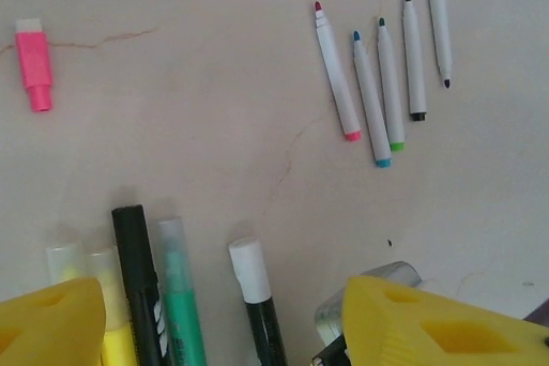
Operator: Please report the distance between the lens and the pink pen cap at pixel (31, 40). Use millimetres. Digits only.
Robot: 186
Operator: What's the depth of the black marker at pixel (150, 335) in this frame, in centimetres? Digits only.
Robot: 19.3
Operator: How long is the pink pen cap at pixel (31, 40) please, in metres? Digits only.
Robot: 0.044
